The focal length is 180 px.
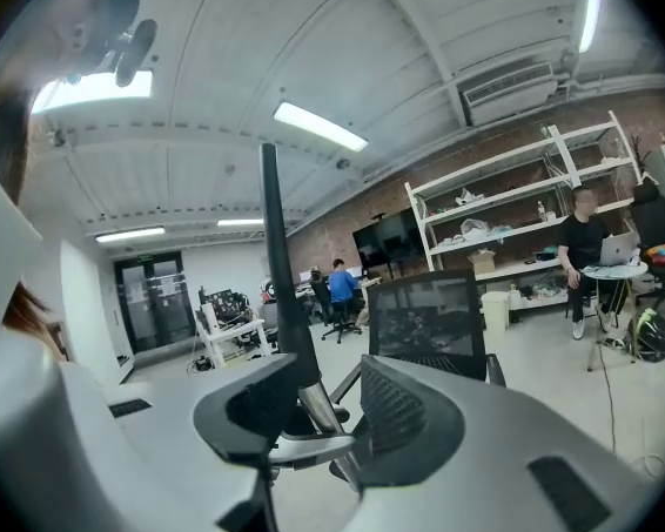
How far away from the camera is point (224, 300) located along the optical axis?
1.720 meters

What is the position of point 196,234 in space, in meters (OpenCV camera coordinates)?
(-3.417, -0.814, 3.812)

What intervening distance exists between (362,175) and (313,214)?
1.768 m

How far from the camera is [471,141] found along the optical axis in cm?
206.2

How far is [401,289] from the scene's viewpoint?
79.8cm

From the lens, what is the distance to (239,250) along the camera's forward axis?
208.82 inches

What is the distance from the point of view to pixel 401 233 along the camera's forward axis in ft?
8.890

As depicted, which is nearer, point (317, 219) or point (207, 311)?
point (207, 311)

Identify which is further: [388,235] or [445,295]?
[388,235]

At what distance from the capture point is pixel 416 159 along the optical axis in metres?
2.678

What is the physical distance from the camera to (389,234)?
9.369 ft

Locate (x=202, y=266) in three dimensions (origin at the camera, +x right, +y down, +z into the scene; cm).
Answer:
(-380.3, -1.2, 453.1)

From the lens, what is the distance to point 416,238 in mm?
2557

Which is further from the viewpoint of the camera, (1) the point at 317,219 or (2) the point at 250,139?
(1) the point at 317,219

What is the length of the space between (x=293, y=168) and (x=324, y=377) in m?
3.234

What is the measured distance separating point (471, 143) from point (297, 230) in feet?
15.478

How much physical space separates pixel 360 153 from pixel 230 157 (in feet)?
6.899
